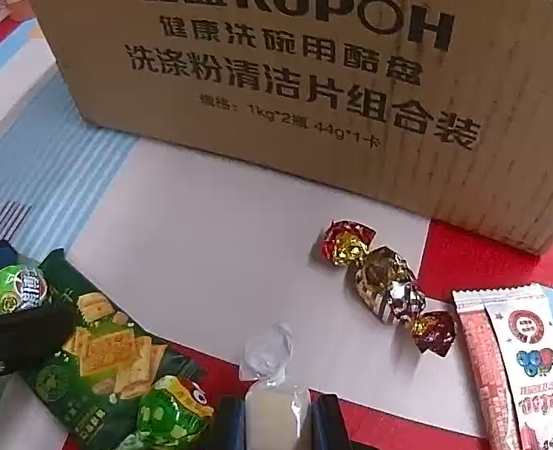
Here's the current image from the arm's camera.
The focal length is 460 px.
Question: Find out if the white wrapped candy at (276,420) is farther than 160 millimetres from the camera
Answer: No

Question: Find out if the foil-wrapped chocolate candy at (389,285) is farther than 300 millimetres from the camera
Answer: No

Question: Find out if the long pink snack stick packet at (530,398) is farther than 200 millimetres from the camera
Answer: No

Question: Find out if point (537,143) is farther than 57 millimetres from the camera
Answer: Yes

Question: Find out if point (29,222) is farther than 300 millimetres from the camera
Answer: No

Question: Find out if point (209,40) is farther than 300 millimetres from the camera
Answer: No

